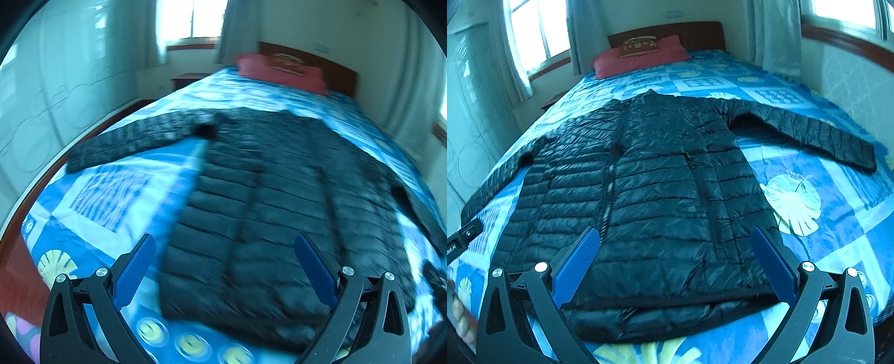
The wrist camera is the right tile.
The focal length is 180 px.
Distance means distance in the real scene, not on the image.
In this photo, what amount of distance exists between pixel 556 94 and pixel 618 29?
0.993 metres

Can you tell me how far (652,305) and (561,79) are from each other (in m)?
2.220

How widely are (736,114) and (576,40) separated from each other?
1797 mm

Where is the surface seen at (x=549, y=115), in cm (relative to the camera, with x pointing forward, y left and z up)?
(78.8, 65.1, 34.8)

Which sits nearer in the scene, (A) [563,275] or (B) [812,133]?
(A) [563,275]

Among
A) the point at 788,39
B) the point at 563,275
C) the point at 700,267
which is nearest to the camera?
the point at 563,275

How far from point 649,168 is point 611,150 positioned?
13.0 cm

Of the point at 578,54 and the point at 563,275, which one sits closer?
the point at 563,275

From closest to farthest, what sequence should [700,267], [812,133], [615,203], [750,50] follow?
1. [700,267]
2. [615,203]
3. [812,133]
4. [750,50]

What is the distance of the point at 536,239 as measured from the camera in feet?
0.811

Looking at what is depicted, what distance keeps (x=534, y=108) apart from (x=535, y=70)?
1.579ft

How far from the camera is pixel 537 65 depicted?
4.818 ft

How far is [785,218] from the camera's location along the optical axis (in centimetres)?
22.9

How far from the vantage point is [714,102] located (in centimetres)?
50.0

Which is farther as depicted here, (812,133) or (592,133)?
(592,133)

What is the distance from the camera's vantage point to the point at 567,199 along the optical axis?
31.1 cm

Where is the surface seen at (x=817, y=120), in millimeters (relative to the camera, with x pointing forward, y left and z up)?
(386, -427, 177)

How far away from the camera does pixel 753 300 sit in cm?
14.5

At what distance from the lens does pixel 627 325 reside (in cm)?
13.4

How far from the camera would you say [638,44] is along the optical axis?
1.196 m

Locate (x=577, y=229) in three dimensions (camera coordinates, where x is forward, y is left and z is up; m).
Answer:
(0.259, 0.147, -0.075)

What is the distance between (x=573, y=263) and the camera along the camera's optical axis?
0.077 m

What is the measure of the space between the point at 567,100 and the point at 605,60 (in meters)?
0.610
